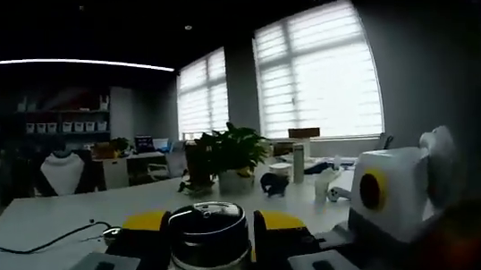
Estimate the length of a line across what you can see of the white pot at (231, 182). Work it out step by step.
True span ≈ 18.3 cm
Edges: (218, 182), (253, 182)
Span in pixels = 253 - 218 = 35 px
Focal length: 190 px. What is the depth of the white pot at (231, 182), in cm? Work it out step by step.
Distance = focal length * true span / span in pixels = 190 * 18.3 / 35 = 99.3 cm
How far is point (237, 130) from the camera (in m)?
0.96
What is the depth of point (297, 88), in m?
2.25
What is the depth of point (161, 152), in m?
3.31
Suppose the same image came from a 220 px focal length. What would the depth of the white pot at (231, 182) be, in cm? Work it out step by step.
Distance = focal length * true span / span in pixels = 220 * 18.3 / 35 = 115.0 cm
